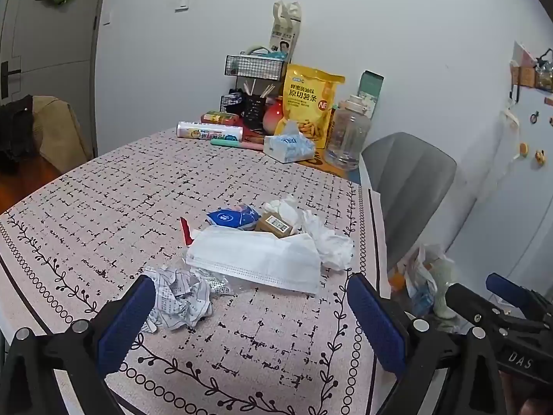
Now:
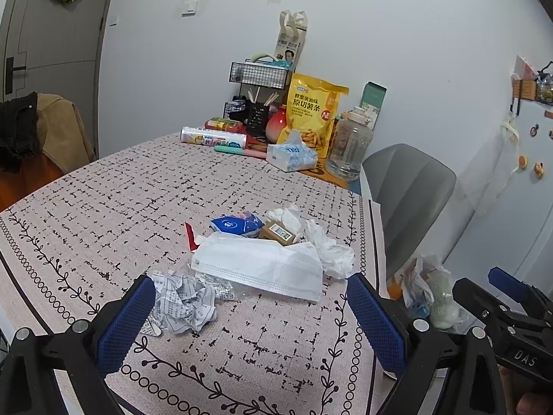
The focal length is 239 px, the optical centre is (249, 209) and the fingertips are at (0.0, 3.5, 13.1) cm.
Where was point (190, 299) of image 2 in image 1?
[185, 294]
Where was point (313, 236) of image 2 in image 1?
[310, 227]
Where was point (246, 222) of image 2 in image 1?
[242, 215]
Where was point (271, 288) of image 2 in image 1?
[267, 281]
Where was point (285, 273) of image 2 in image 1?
[281, 265]
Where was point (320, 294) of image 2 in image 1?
[319, 286]
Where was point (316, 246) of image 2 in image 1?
[313, 237]
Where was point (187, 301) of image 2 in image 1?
[181, 296]
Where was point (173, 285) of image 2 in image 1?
[166, 280]
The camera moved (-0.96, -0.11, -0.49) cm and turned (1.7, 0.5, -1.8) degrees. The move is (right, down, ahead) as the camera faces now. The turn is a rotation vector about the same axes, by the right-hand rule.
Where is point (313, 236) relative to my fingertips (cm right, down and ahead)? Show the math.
Same point in image 1: (310, 227)
Lens distortion: small
Without the rotation = (310, 227) rotated by (-1.7, -0.5, 1.8) degrees = (307, 236)
Shift in x = 307 - 313 = -6 px, too small to triangulate
Estimated depth ~ 32.9 cm
Right of the camera ~ 9.1 cm
Down from the camera ~ 3.8 cm
Offset = (right, down, depth) - fingertips = (9.1, 3.8, 32.9) - (0.0, 3.5, 13.1) = (9.1, 0.3, 19.8) cm
Would the fingertips close on that exact spot? no
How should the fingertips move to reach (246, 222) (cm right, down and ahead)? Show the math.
Same point in image 1: (242, 215)
Lens distortion: small
Without the rotation = (242, 215) rotated by (-1.7, -0.5, 1.8) degrees = (240, 222)
Shift in x = 240 - 246 = -6 px, too small to triangulate
Estimated depth ~ 37.0 cm
Right of the camera = (x - centre x) * depth / focal length = (246 - 249) * 37.0 / 239 = -0.5 cm
Down from the camera = (y - centre y) * depth / focal length = (222 - 209) * 37.0 / 239 = 2.0 cm
Offset = (right, down, depth) - fingertips = (-0.5, 2.0, 37.0) - (0.0, 3.5, 13.1) = (-0.5, -1.5, 23.9) cm
Would the fingertips close on that exact spot? no
